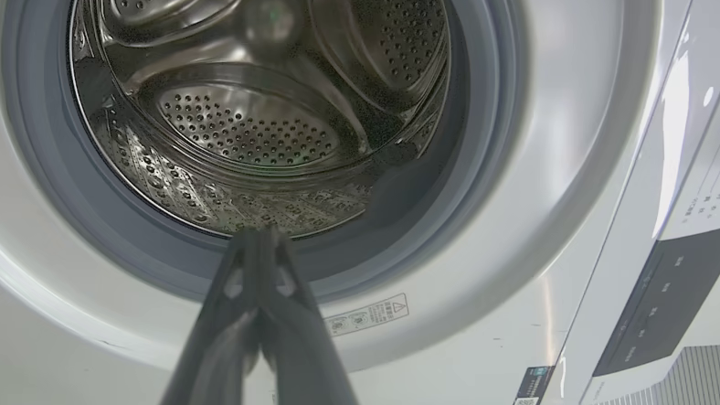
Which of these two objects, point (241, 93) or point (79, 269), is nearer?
point (79, 269)

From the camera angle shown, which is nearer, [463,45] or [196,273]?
[463,45]

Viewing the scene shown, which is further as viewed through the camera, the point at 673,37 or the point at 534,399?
the point at 534,399

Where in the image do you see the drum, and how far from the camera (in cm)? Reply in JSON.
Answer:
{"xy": [261, 70], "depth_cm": 66.6}

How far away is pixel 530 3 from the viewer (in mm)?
288

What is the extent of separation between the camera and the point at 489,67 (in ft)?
0.99

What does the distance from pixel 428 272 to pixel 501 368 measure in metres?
0.12

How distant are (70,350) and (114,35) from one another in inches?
18.34

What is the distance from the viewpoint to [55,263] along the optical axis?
34.9 centimetres

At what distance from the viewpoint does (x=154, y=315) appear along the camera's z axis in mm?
390

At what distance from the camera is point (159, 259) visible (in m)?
0.36

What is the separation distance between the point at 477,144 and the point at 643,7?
114mm

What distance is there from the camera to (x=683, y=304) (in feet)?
1.42

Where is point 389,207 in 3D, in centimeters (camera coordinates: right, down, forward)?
(2.4, 0.5, 40.0)

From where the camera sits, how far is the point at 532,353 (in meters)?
0.43

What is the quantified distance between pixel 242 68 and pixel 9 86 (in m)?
0.41

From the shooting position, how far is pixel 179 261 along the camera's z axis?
377 millimetres

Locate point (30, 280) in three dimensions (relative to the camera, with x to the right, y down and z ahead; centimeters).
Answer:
(-28.5, 6.8, 34.7)
